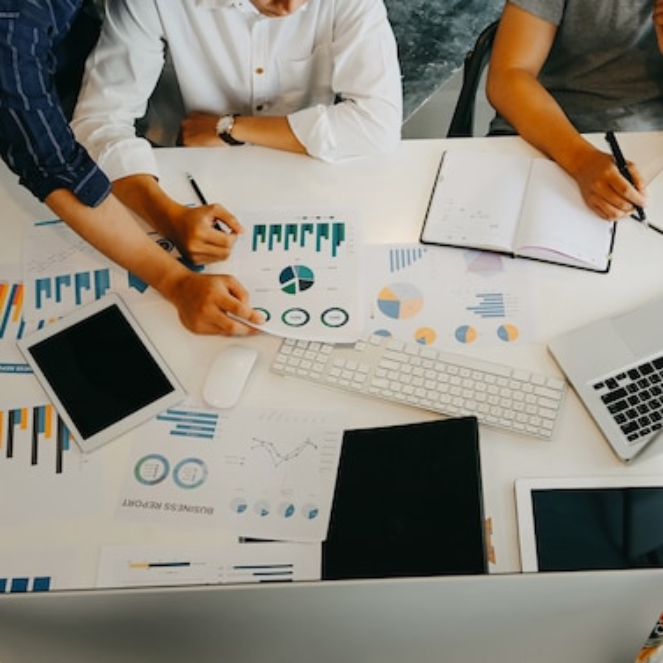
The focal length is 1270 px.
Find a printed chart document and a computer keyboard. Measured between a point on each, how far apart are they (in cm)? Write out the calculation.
Printed chart document: at (236, 472), depth ~ 121.5 cm
Computer keyboard: at (429, 380), depth ~ 126.7 cm
Offset in the image plane ~ 20.4 cm
Depth offset = 126.7 - 121.5 = 5.2 cm
Straight-line distance = sqrt(offset in the image plane**2 + depth offset**2) = sqrt(20.4**2 + 5.2**2) = 21.1 cm
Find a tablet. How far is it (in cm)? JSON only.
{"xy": [609, 526], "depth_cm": 118.0}
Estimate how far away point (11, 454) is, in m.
1.23
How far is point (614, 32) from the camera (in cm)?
150.4
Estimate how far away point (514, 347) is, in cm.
129.7
